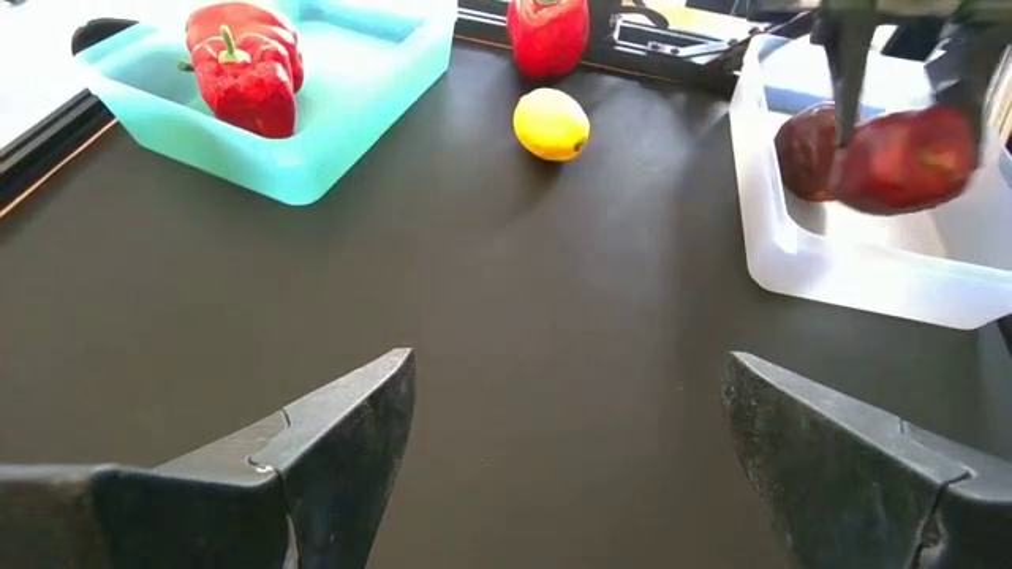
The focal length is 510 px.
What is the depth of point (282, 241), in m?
0.35
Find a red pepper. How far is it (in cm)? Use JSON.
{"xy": [546, 22], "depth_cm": 45.4}
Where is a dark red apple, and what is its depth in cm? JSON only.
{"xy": [908, 160], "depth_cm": 28.4}
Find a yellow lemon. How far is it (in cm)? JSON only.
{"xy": [549, 117], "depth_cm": 40.4}
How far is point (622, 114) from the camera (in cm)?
48.4
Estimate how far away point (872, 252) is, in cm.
31.8
